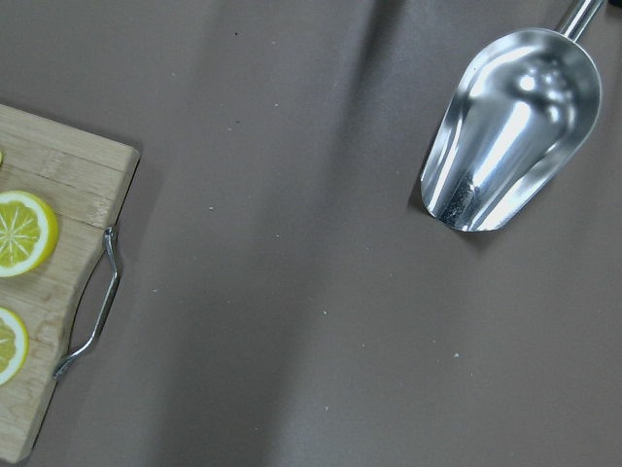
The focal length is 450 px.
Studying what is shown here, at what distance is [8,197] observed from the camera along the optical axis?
1.044ft

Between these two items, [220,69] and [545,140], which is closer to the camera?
[545,140]

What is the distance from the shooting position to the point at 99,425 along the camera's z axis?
1.094ft

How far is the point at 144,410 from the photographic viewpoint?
1.098 feet

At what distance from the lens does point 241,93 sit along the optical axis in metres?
0.360

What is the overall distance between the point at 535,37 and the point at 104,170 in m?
0.325

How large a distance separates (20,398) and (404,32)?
0.402 m

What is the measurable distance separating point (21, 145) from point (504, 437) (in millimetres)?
423

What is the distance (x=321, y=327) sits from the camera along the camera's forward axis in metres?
0.342

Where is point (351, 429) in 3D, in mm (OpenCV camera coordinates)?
(29, 147, 334)

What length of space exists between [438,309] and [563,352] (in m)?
0.099

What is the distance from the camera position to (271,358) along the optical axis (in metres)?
0.339

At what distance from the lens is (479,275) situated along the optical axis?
13.61 inches

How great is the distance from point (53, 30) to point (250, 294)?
0.269 metres

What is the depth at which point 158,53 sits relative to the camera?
36.4 centimetres

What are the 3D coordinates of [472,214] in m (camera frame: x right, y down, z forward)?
(0.120, -0.013, 0.336)

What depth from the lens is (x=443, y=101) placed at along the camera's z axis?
0.360 metres

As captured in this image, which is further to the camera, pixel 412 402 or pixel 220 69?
pixel 220 69

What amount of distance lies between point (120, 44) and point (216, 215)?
0.530ft

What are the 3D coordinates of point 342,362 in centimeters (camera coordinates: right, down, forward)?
(2.3, 9.8, 33.9)
